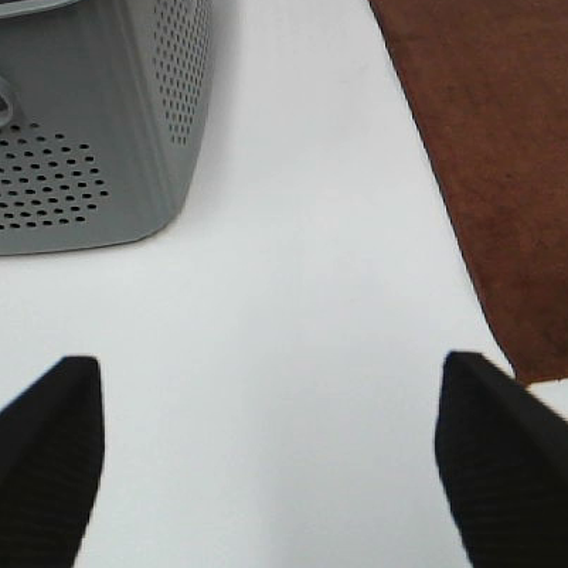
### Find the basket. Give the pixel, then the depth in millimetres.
(30, 180), 409 mm

